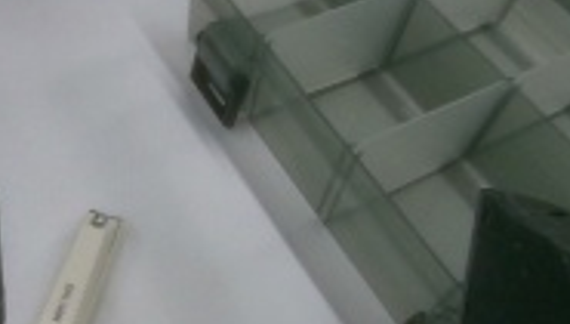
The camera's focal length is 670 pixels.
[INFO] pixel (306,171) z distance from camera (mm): 222
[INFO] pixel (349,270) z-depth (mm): 221
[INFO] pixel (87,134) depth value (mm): 231
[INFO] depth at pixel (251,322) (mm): 203
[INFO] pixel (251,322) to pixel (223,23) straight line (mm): 98
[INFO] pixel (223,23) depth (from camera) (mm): 226
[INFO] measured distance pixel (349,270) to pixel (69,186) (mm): 96
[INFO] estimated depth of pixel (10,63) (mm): 243
